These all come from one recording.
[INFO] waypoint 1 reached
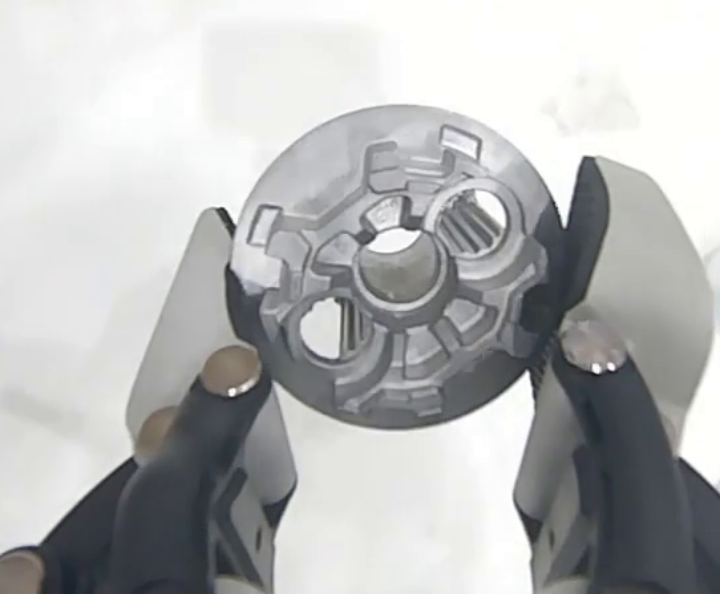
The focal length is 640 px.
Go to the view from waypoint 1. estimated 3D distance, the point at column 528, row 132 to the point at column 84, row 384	18 cm.
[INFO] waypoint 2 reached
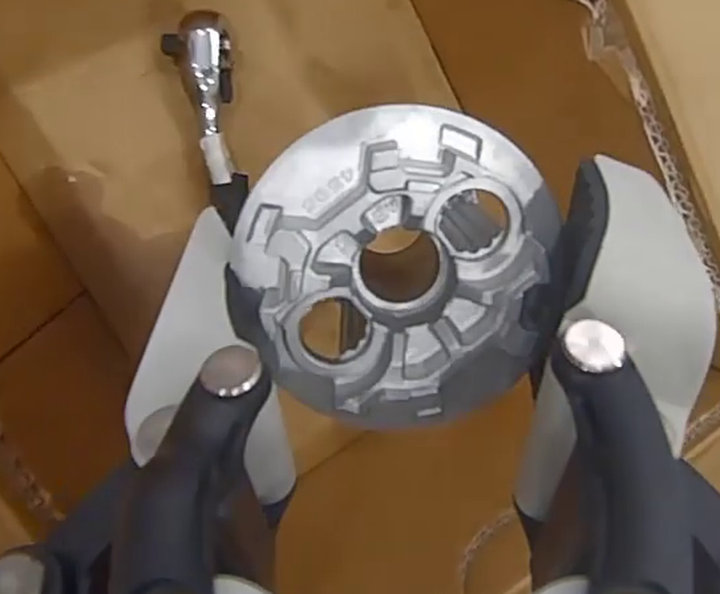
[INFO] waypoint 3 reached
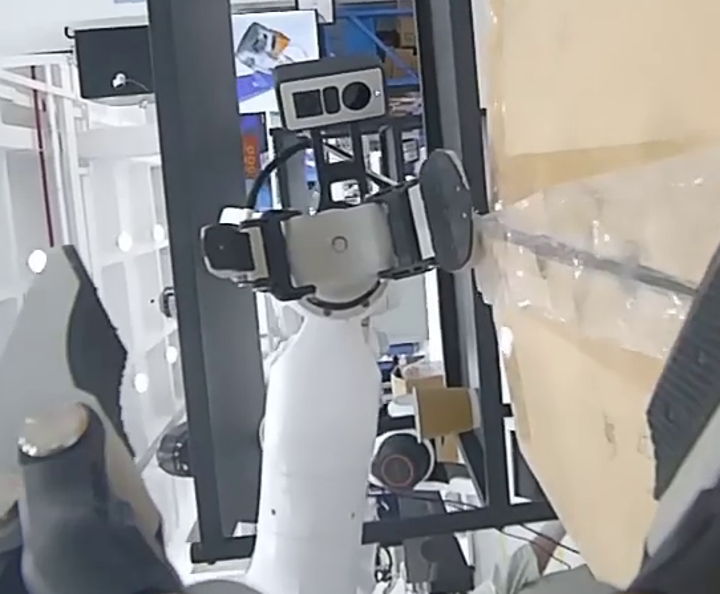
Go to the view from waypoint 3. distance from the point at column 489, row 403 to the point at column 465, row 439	21 cm.
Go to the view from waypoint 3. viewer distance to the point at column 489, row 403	75 cm.
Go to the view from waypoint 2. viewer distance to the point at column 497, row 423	31 cm.
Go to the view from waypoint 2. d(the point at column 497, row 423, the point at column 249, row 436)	23 cm.
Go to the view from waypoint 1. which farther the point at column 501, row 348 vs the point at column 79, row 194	The point at column 79, row 194.
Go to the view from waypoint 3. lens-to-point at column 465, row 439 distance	95 cm.
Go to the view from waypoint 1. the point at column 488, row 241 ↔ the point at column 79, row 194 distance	18 cm.
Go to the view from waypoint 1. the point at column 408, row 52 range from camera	23 cm.
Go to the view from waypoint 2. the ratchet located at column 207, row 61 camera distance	29 cm.
